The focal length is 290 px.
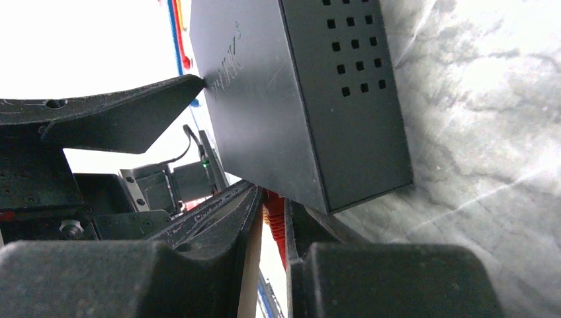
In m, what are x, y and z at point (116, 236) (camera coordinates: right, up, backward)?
(-0.095, -0.044, -0.160)

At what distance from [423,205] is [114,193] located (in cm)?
20.1

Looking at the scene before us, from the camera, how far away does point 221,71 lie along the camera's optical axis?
0.128 metres

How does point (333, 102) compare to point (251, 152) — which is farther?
point (251, 152)

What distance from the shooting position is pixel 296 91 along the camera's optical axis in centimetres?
6.0

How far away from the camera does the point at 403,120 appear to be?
6.9 cm

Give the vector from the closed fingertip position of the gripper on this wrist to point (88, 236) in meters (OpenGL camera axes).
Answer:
(-0.104, -0.025, -0.009)

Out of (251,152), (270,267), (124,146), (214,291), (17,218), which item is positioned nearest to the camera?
(214,291)

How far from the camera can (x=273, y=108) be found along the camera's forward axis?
7.5cm

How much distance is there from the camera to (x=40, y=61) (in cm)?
57.8

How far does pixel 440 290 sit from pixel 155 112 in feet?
0.629

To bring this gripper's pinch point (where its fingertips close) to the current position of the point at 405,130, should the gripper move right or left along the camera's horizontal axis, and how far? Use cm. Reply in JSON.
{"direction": "right", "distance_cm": 3.5}

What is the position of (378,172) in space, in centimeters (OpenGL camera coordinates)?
(2.2, -0.3, -6.7)

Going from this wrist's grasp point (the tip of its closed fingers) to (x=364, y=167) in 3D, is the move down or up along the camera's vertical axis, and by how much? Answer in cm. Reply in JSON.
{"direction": "up", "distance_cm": 1.7}

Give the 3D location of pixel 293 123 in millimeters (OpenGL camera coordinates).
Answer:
(2, 8, -66)

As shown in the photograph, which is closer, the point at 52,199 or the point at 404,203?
the point at 404,203

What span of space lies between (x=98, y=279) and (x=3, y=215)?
0.493 ft

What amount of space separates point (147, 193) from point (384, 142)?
41.8 cm

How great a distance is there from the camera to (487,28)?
1.84 inches

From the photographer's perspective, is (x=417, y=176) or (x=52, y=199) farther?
(x=52, y=199)

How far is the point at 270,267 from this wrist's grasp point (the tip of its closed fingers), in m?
0.151

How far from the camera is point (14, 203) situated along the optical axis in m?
0.133

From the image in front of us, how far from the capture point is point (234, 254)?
70 millimetres

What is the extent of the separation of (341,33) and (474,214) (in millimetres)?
47

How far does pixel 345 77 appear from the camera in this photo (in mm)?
63

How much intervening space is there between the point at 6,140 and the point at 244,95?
0.137m

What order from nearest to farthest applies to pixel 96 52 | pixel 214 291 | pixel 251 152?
pixel 214 291 → pixel 251 152 → pixel 96 52
